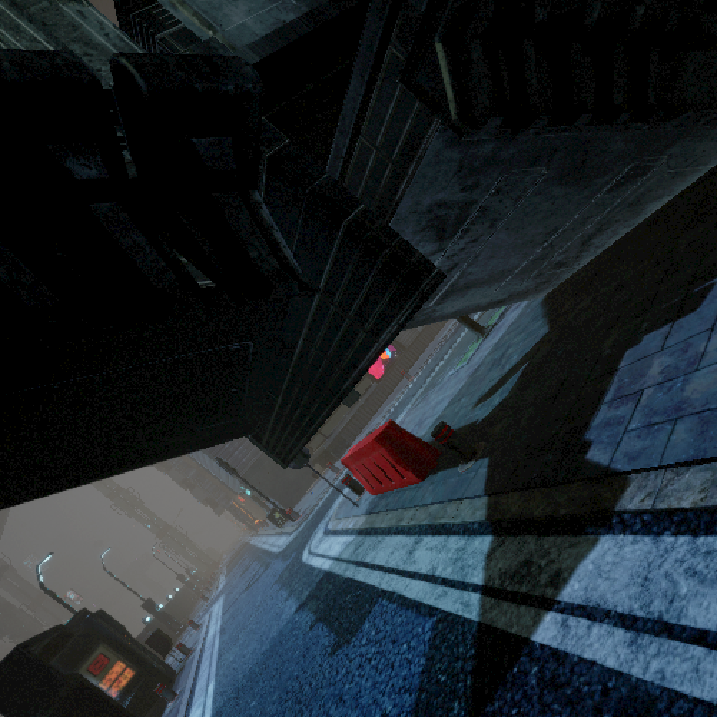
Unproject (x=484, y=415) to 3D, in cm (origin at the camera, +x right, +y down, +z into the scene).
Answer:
(175, 79, 611)

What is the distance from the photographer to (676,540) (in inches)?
82.2

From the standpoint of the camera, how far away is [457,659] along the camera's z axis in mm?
2869

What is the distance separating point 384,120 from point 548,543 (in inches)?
126

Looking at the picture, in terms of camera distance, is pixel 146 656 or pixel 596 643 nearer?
pixel 596 643

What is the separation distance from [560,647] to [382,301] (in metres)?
1.97

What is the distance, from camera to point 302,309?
2794 millimetres

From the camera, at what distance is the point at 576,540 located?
2737 mm

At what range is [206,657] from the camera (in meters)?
12.5

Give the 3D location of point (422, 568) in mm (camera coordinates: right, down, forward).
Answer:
(649, 2072, 4369)

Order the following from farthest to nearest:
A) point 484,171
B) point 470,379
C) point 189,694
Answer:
point 189,694 → point 470,379 → point 484,171

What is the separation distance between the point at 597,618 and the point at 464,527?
7.21 ft

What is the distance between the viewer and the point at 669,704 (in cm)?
156

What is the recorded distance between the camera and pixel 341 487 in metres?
13.9

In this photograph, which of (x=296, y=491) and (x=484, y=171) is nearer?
(x=484, y=171)

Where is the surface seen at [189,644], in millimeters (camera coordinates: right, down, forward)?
(-7025, 12106, 19400)

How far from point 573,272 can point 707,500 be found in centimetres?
624

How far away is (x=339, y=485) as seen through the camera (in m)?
14.5

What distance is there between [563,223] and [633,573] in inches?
173

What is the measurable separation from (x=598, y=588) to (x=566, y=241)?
4929 mm

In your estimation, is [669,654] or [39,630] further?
[39,630]

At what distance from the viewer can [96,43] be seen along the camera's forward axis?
2119 millimetres

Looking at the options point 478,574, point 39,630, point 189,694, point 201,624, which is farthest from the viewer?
point 39,630
